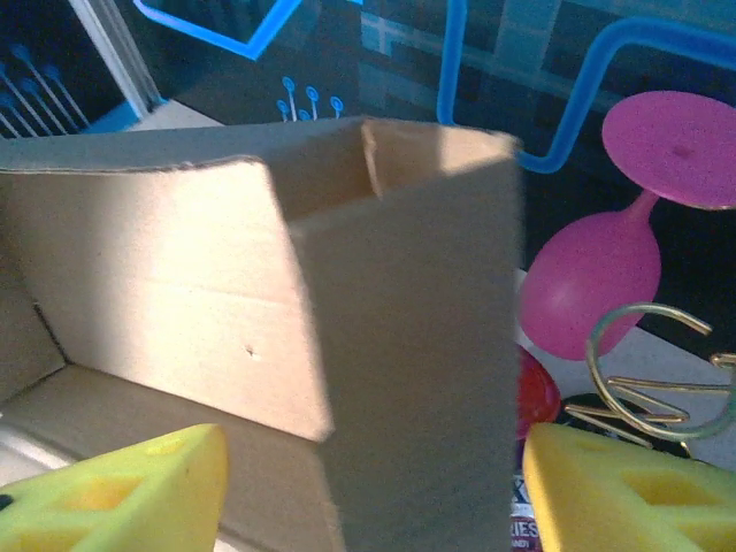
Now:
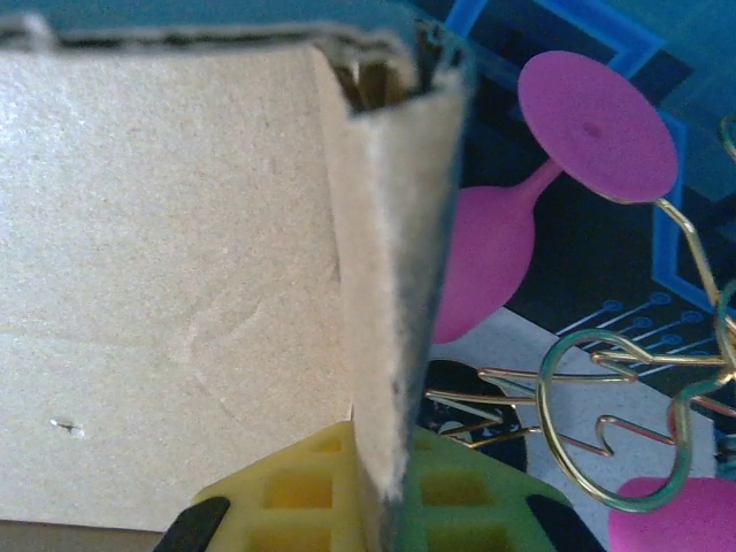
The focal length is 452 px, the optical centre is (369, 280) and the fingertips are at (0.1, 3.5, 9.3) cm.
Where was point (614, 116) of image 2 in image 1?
[708, 137]
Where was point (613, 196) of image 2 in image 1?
[695, 202]
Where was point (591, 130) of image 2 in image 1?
[679, 152]
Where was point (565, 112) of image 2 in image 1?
[650, 141]
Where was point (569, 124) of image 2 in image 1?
[654, 151]
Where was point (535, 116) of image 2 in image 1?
[616, 150]
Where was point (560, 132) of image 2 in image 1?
[642, 159]
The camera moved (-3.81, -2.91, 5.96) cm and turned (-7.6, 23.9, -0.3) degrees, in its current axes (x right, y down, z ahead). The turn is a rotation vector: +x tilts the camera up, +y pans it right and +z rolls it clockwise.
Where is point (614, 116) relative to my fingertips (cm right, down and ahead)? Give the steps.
Match in image 1: (708, 137)
Lens distortion: small
Without the rotation = (708, 137) rotated by (7.6, -23.9, 0.3) degrees = (482, 102)
Parallax in x = 482 - 614 = -132 px
Pixels from centre = 482 - 369 = 113 px
Depth = (focal length * move right - pixels from centre * move ahead) / parallax = (452 * (-3.81) - 113 * 5.96) / (-132) = (-1722.12 - 673.48) / (-132) = -2395.6 / (-132) = 18.1 cm
Right of the camera: about 9.9 cm
Down from the camera: about -6.7 cm
From the fingertips = (right, down, depth) - fingertips = (9.9, -6.7, 18.1) - (0.1, 3.5, 9.3) = (9.8, -10.2, 8.8) cm
Would closing now pinch that exact spot? no
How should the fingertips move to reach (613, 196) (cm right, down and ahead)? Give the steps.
Match in image 1: (695, 202)
Lens distortion: small
Without the rotation = (695, 202) rotated by (7.6, -23.9, 0.3) degrees = (470, 158)
Parallax in x = 470 - 613 = -143 px
Pixels from centre = 470 - 369 = 101 px
Depth = (focal length * move right - pixels from centre * move ahead) / parallax = (452 * (-3.81) - 101 * 5.96) / (-143) = (-1722.12 - 601.96) / (-143) = -2324.08 / (-143) = 16.3 cm
Right of the camera = (x - centre x) * depth / focal length = (613 - 369) * 16.3 / 452 = 8.8 cm
Down from the camera = (y - centre y) * depth / focal length = (196 - 280) * 16.3 / 452 = -3.0 cm
From the fingertips = (right, down, depth) - fingertips = (8.8, -3.0, 16.3) - (0.1, 3.5, 9.3) = (8.7, -6.5, 7.0) cm
Would closing now pinch that exact spot? no
